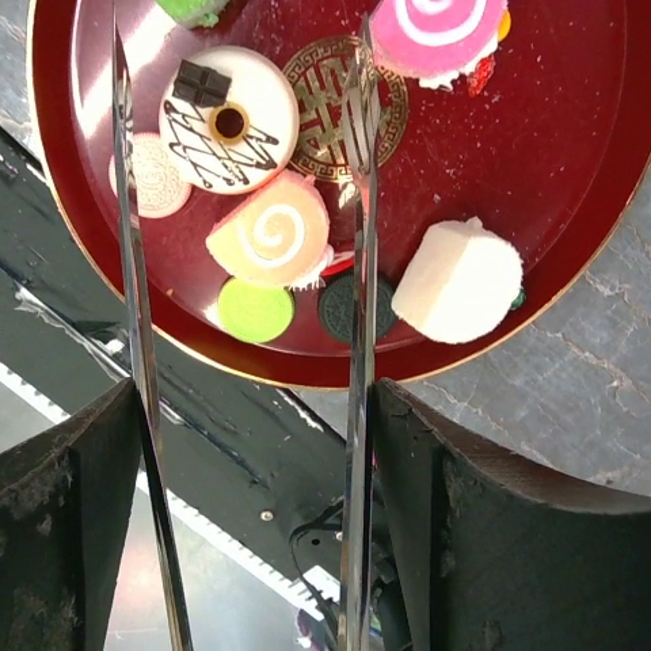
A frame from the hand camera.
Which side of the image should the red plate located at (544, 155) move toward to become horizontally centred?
left

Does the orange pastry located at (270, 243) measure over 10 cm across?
no

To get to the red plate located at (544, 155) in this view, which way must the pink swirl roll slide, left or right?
right

